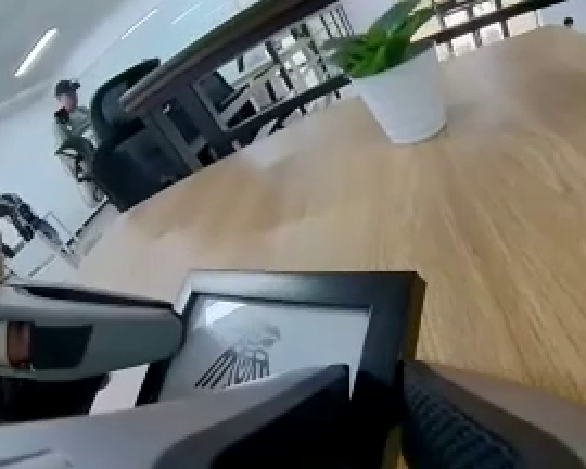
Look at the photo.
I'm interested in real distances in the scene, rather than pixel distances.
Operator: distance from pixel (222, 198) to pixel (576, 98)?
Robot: ~53.8 cm
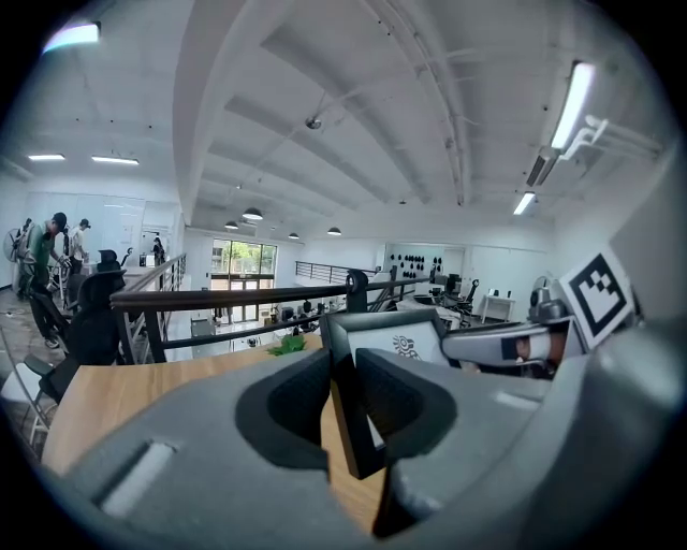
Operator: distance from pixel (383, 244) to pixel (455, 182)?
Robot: ~312.5 cm
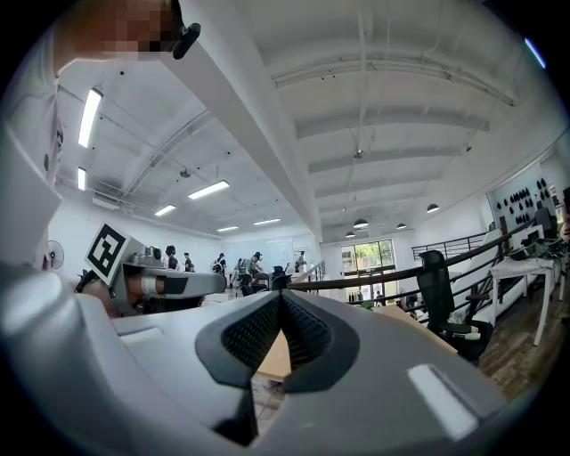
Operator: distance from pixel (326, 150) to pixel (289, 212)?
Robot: ~355.2 cm
